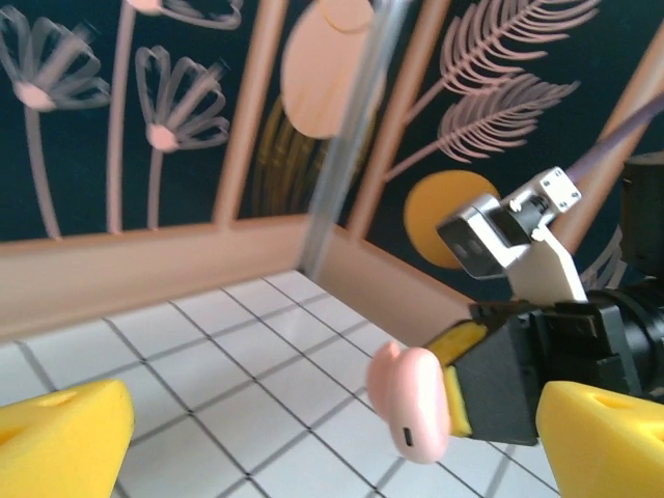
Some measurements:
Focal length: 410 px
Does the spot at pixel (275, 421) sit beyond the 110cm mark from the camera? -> no
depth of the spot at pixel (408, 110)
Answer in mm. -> 757mm
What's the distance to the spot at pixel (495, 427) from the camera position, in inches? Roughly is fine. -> 8in
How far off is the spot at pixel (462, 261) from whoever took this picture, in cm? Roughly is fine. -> 24cm
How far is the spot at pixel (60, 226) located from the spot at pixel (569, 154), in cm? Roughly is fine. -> 71cm
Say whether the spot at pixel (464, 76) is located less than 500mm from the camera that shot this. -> no
